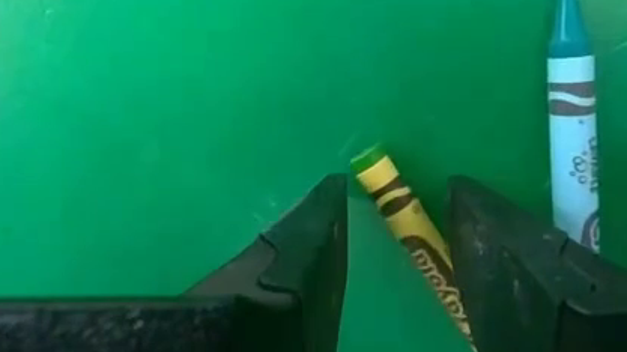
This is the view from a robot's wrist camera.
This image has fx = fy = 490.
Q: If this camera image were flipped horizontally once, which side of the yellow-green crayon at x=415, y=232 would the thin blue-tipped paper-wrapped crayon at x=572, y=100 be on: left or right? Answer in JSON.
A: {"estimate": "left"}
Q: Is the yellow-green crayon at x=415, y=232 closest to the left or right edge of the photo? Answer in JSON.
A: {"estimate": "right"}
